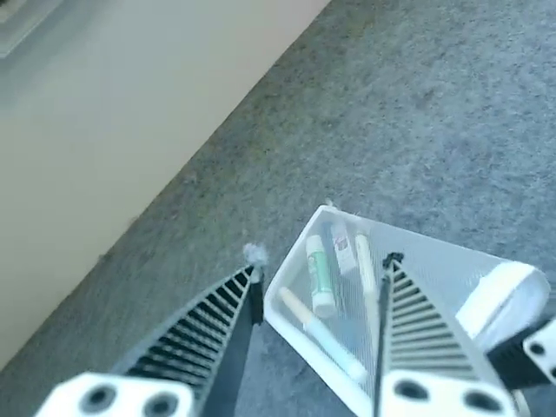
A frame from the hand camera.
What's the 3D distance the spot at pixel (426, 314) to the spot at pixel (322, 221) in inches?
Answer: roughly 11.7 inches
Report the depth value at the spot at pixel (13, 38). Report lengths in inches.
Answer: Estimated at 14.0 inches.
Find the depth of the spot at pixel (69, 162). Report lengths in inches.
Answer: Looks like 18.0 inches.
